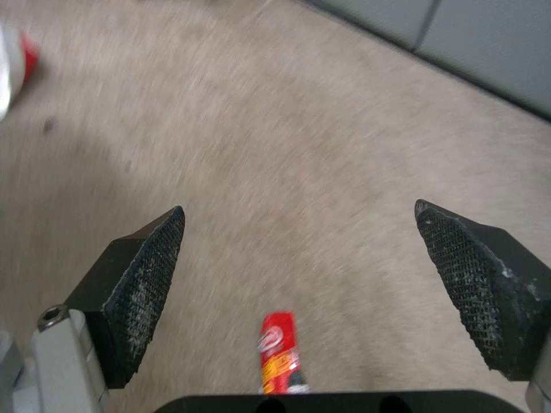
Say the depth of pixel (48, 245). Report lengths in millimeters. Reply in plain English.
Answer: In camera coordinates, pixel (48, 245) has a depth of 287 mm.
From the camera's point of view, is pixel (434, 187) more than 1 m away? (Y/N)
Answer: N.
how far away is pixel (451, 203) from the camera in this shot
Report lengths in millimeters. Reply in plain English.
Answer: Pixel (451, 203) is at a depth of 495 mm.
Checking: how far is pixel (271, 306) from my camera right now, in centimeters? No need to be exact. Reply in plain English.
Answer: The camera sees pixel (271, 306) at a depth of 31 cm.
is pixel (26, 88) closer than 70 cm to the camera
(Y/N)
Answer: Y.
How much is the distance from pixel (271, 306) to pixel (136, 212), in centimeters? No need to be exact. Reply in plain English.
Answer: Going straight from pixel (271, 306) to pixel (136, 212) covers 18 cm.
